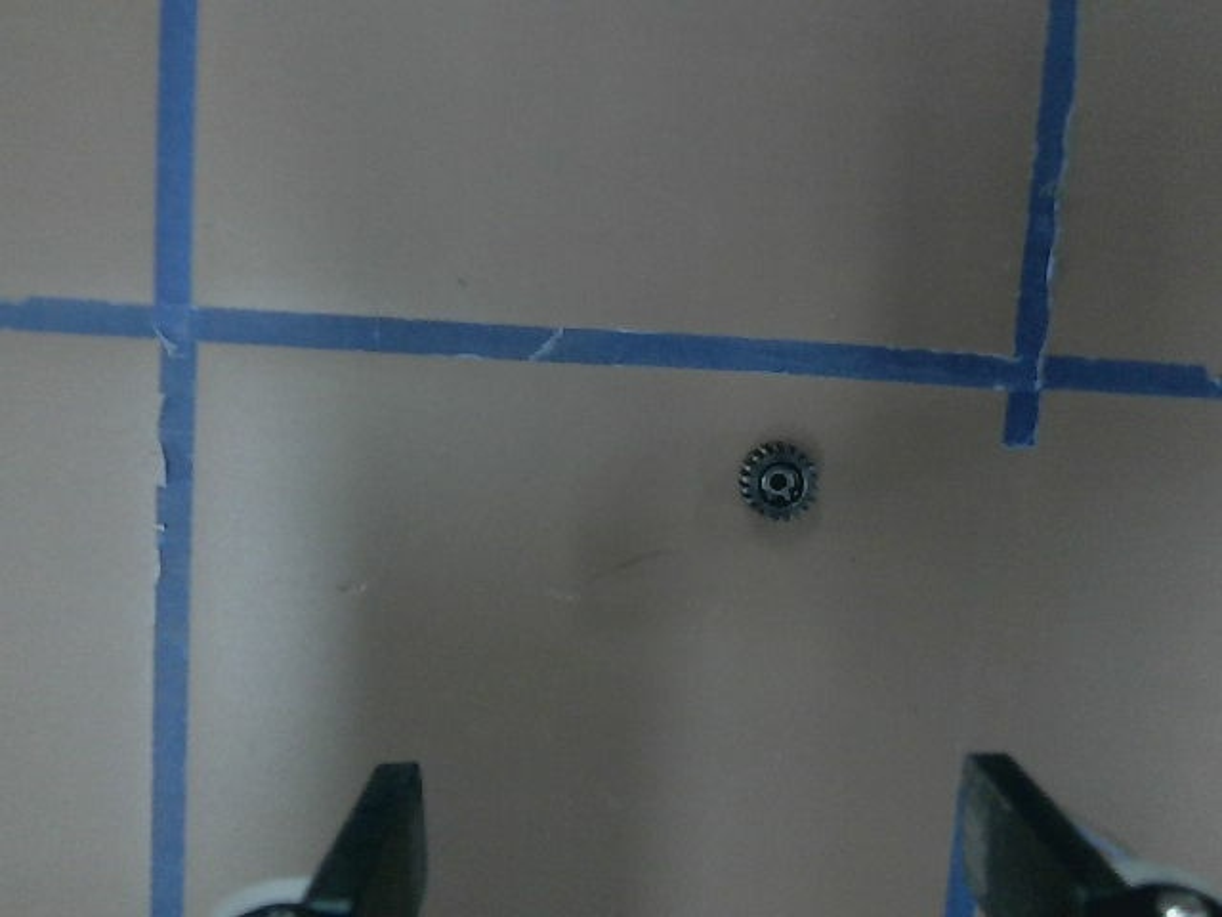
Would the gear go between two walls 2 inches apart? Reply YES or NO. YES
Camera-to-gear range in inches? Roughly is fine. 10 inches
